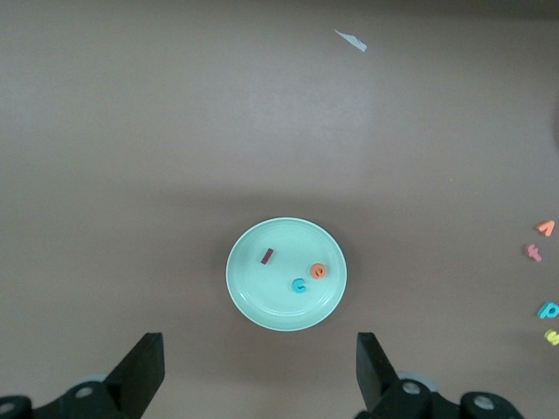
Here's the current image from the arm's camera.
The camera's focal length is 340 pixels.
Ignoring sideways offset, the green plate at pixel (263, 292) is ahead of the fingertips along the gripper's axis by 41.0 centimeters.
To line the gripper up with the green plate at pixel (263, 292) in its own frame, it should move 2.3 centimeters left and 11.1 centimeters down.
